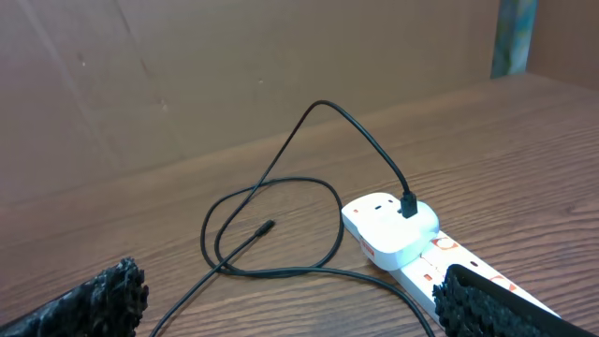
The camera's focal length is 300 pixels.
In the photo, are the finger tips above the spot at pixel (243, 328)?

yes

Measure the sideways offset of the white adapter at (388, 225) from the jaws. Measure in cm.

right: 8.1 cm

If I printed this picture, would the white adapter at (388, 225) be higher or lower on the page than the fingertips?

higher

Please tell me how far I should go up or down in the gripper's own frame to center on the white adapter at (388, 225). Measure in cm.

down: 8.9 cm

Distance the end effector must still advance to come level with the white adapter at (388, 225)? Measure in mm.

155 mm

